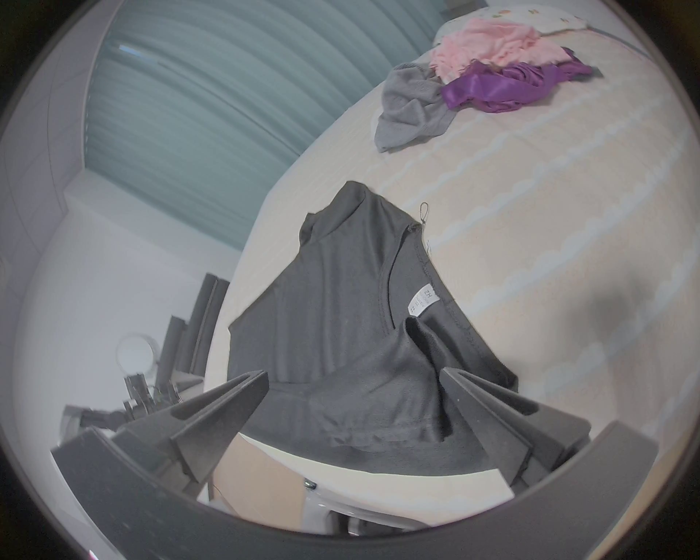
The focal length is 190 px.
So how far away from us is the spot at column 404, row 291 in this picture? Reply in plain English.
Answer:
Roughly 185 mm from the viewpoint.
So how far away from us is the spot at column 379, row 381 in this picture? Reply in plain English.
Answer:
Roughly 155 mm from the viewpoint.
So how far away from us is the spot at column 253, row 432 in this picture? Reply in plain English.
Answer:
Roughly 272 mm from the viewpoint.
So how far away from us is the spot at column 506, row 186 in this picture? Reply in plain English.
Answer:
Roughly 143 mm from the viewpoint.
